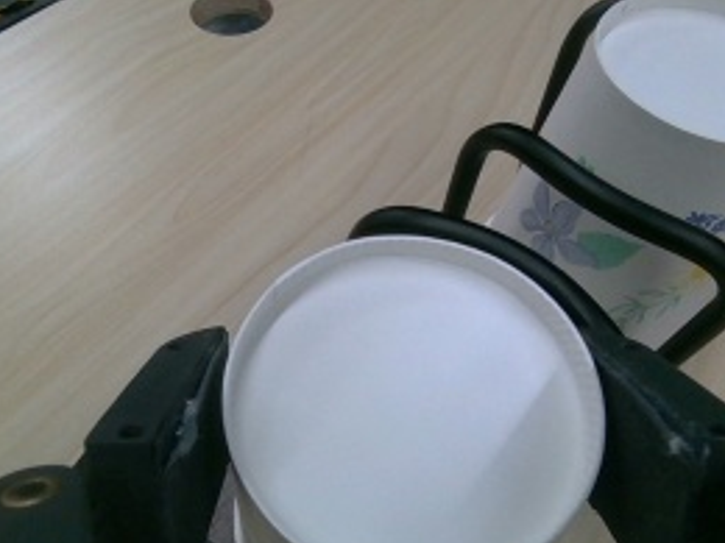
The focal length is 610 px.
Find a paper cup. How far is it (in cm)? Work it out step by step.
Position in the image: (411, 394)
Opposite edges: (232, 449), (600, 449)
Span in pixels = 600 - 232 = 368 px
Physical span ≈ 5.0 cm
Depth = focal length · physical span / span in pixels = 610 · 5.0 / 368 = 8.3 cm
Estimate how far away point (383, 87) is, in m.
0.330
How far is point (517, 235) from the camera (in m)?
0.168
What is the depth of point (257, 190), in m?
0.289
